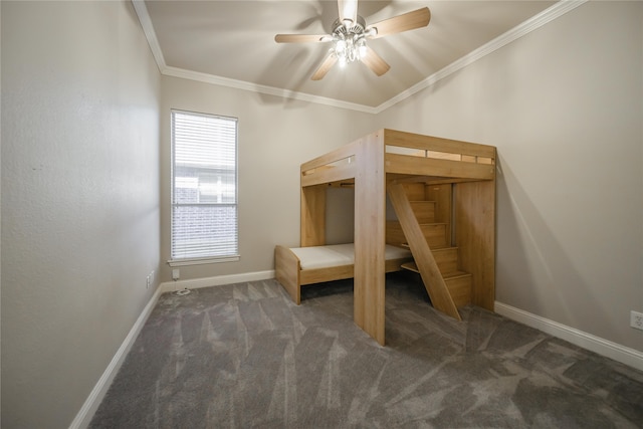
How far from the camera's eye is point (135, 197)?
1956 mm

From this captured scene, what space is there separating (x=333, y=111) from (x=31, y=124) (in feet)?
11.2

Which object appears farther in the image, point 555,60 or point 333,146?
point 333,146

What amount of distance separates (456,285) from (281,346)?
6.05ft

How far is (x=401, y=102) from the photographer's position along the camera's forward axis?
3.56 m

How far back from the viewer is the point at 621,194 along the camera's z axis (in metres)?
1.67

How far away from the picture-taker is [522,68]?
2.17 meters

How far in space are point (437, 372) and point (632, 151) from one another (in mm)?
1969

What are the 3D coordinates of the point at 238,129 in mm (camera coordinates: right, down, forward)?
(-1102, -1135, 3209)

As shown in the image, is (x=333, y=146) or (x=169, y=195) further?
(x=333, y=146)

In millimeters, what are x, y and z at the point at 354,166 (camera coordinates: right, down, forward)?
(297, -439, 2197)

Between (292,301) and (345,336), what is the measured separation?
0.83 meters

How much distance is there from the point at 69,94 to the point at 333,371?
2031 mm

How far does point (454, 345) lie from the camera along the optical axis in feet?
6.06

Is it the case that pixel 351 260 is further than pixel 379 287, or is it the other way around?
pixel 351 260

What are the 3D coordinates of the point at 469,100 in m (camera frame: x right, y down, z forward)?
(1.61, -1.23, 2.62)

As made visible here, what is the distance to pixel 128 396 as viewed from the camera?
4.42ft

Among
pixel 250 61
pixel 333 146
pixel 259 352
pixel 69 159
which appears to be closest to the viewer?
pixel 69 159

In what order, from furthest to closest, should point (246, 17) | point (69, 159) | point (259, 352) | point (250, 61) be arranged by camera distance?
1. point (250, 61)
2. point (246, 17)
3. point (259, 352)
4. point (69, 159)

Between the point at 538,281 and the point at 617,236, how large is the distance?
63 cm

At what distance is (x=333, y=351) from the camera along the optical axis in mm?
1773

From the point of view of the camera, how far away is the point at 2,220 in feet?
2.51

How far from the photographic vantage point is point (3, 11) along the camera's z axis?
2.50 feet
